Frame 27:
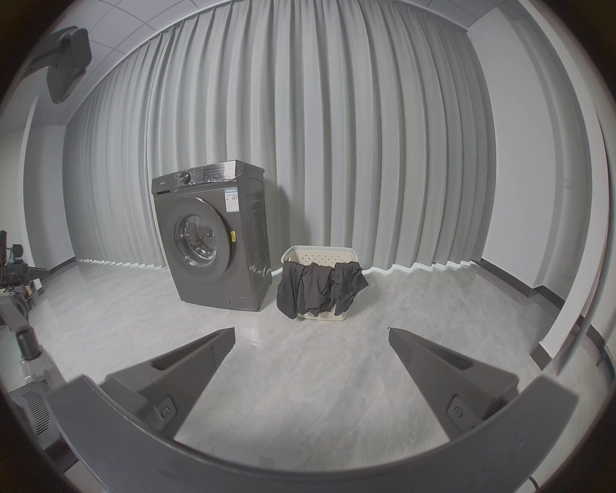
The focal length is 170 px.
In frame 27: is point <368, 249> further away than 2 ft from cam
Yes.

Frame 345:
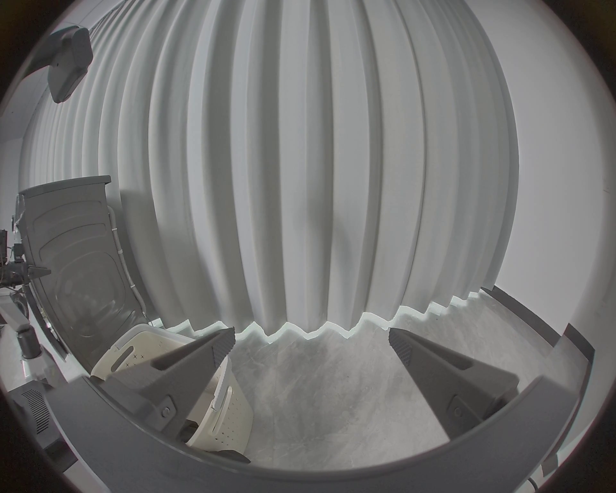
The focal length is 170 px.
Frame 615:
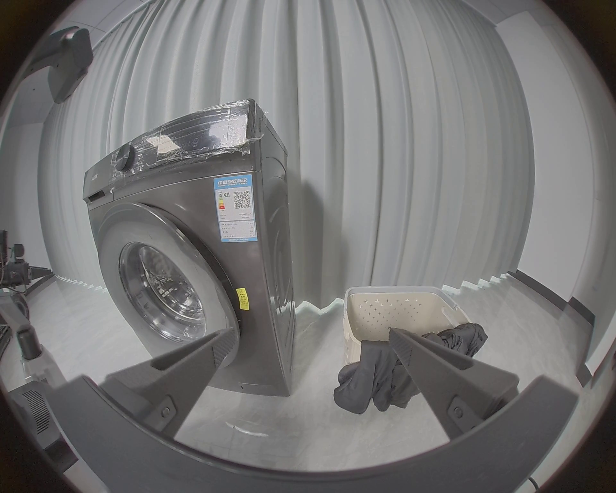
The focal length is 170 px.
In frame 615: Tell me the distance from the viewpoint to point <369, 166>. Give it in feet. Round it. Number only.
2

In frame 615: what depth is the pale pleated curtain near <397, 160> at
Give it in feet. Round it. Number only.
2

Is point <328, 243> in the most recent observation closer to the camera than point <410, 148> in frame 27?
Yes.

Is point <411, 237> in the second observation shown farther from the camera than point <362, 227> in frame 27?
No.

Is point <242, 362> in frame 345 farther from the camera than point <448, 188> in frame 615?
No.

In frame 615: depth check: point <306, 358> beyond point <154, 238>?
Yes.

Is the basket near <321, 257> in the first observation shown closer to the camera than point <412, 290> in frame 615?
No.

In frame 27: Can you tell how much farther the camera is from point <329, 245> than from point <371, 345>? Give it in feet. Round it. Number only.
2

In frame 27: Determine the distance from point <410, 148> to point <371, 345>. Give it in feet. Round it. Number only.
5

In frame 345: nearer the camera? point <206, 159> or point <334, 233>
point <206, 159>

